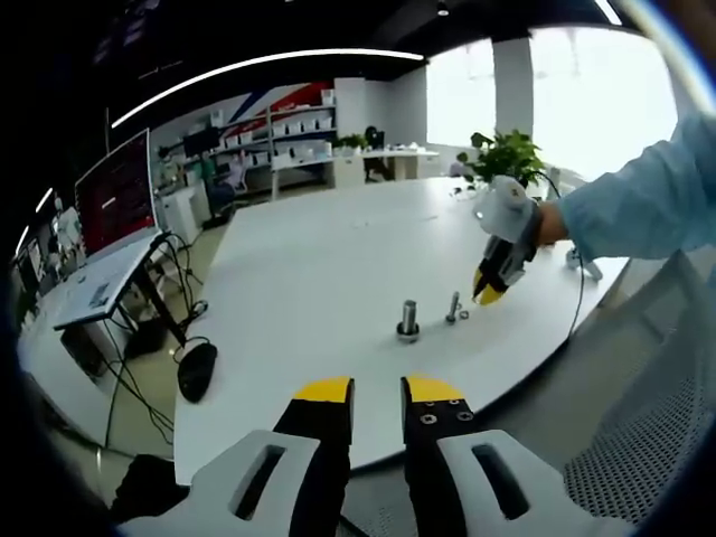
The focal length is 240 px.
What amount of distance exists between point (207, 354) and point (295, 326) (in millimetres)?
171

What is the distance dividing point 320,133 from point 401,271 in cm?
553.5

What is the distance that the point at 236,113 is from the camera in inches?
160.26

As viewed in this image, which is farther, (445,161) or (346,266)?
(445,161)

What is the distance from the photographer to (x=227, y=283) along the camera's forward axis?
0.508m

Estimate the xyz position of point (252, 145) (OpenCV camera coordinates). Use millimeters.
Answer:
(-2835, -2954, 4459)

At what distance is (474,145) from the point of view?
881 millimetres

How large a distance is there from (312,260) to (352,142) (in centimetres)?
326.4

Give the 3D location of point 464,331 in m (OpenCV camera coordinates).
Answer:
(0.151, 0.098, 0.360)

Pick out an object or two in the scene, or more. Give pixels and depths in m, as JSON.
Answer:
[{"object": "small stud", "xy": [453, 308], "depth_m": 0.374}, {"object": "desk", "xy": [313, 269], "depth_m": 0.542}]

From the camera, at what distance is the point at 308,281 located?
0.503 m

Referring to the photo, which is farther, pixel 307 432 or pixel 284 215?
pixel 284 215

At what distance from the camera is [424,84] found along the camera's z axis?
3.467m

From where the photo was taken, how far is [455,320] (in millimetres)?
383

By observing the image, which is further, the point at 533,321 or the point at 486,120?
the point at 486,120

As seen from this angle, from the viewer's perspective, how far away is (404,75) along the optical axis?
3916 millimetres

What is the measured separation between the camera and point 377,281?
1.610 feet

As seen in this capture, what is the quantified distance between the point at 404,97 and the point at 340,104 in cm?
152.9
